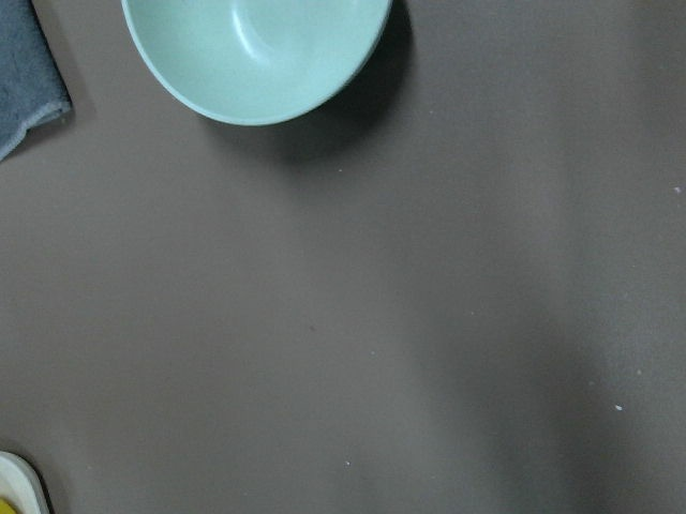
Which is at a greater distance from the camera, pixel (110, 211) or pixel (460, 369)?
[A] pixel (460, 369)
[B] pixel (110, 211)
[B]
What is the true 3D distance from pixel (110, 211) to pixel (566, 146)?
[A] 14cm
[B] 29cm
[B]
please estimate depth for pixel (566, 146)
[A] 25cm
[B] 44cm
[A]
If you measured from the camera, would pixel (117, 39) or pixel (509, 41) be closer?
[A] pixel (117, 39)
[B] pixel (509, 41)
[B]
